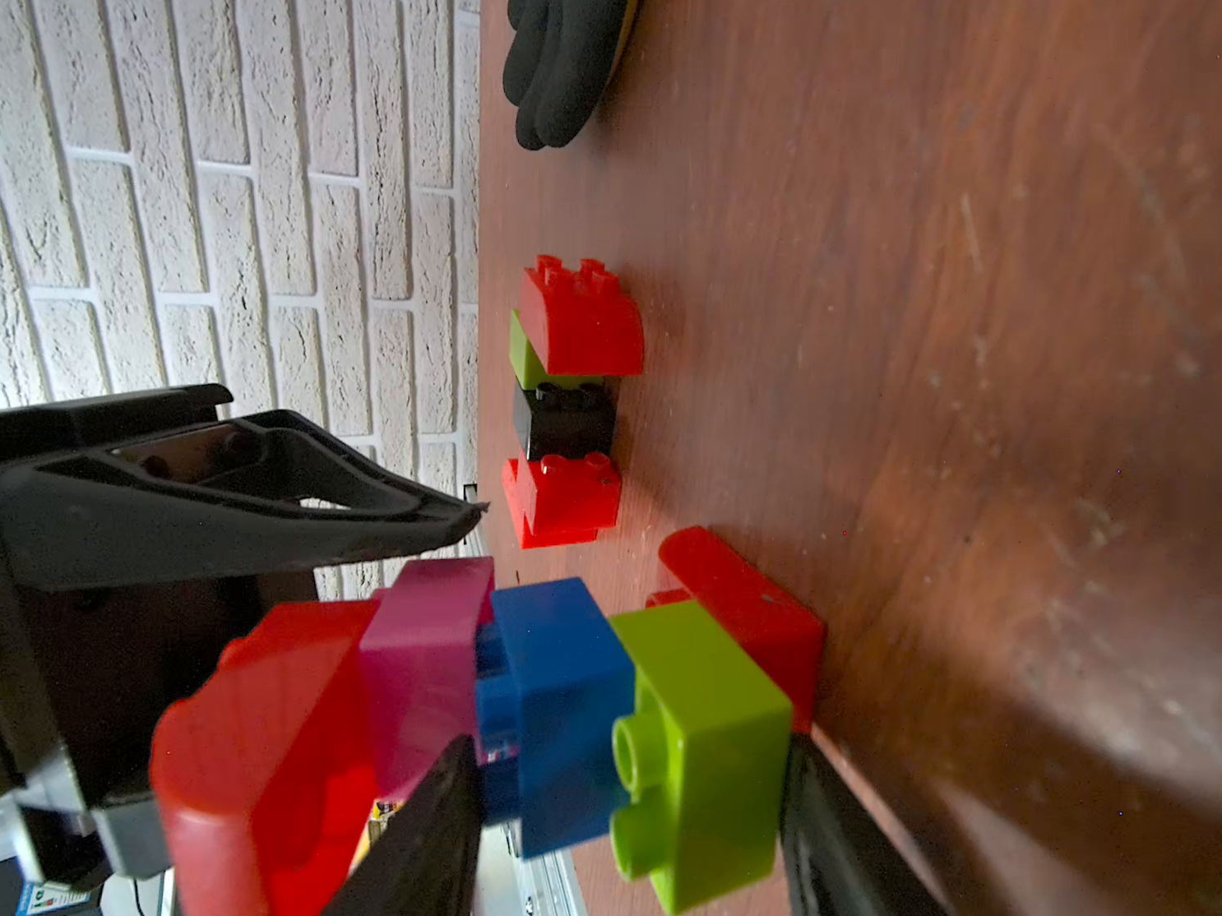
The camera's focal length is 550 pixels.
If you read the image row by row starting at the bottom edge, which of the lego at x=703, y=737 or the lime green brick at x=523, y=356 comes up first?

the lego

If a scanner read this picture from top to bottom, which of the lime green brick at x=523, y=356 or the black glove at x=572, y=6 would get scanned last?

the lime green brick

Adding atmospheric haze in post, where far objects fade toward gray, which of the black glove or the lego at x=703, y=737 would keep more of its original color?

the lego

